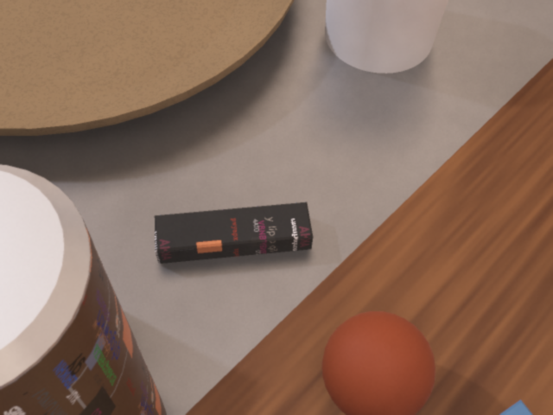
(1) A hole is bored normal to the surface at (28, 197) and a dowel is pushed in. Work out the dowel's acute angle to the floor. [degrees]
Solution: 90°
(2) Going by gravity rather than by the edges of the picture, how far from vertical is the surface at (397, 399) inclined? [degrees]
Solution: 40°
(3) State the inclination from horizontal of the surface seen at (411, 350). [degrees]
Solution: 24°
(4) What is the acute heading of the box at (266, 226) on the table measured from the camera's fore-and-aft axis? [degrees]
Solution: 82°
